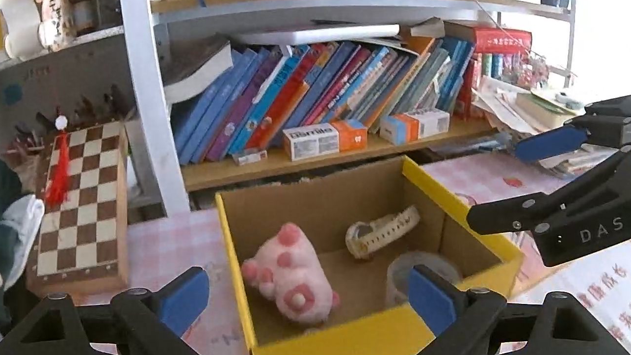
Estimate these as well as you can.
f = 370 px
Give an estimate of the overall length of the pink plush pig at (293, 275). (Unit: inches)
Probably 4.0 in.
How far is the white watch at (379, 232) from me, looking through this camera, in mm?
I'd say 406 mm.
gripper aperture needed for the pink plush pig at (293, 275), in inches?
About 2.6 in across.
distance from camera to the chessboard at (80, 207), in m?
Roughly 0.433 m from the viewpoint.
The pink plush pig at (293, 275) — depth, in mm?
Close to 355 mm.
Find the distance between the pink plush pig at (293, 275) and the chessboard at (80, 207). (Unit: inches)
My estimate is 12.4 in.
